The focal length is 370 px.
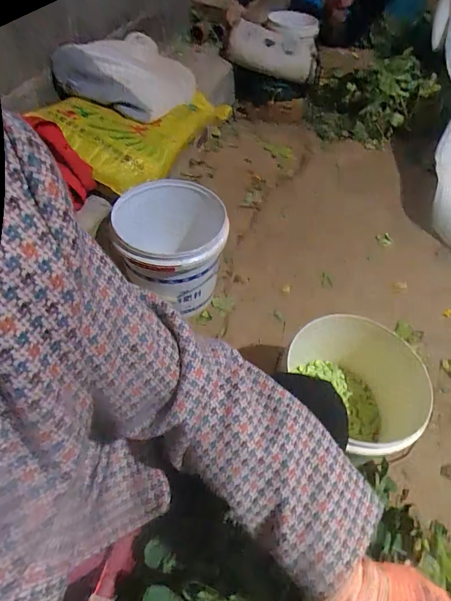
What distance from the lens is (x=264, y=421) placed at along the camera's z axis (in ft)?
1.14

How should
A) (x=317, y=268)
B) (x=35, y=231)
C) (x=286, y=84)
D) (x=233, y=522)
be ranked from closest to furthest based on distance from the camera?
(x=35, y=231)
(x=233, y=522)
(x=317, y=268)
(x=286, y=84)

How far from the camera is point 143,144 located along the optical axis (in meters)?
0.89

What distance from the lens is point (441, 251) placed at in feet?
3.72

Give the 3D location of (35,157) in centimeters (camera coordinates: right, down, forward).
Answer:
(-9.5, -7.2, 18.5)

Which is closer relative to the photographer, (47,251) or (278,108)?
(47,251)

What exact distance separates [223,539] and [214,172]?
1080 mm

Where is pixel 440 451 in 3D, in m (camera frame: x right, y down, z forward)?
(0.460, 0.323, 0.792)

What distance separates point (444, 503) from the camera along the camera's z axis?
0.73 meters

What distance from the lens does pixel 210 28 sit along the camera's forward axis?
134.8cm

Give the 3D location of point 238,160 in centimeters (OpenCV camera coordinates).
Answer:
(4.9, -54.2, 143.1)

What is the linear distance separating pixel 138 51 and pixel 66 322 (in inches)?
49.78

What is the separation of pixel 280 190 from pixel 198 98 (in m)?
0.39

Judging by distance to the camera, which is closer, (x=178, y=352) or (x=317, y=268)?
(x=178, y=352)

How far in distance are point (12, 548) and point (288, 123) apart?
5.355 feet

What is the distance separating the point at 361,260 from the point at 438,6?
177.7 centimetres

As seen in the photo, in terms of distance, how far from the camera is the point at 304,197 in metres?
1.28

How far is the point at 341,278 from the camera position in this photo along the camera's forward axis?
1.20m

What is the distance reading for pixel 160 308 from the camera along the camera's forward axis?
0.34 m

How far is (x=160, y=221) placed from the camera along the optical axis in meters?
0.95

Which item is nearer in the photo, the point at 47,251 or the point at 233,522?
the point at 47,251

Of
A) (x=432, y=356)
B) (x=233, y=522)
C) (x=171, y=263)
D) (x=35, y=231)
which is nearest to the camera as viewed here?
(x=35, y=231)

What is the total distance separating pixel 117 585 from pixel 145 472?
24.7cm
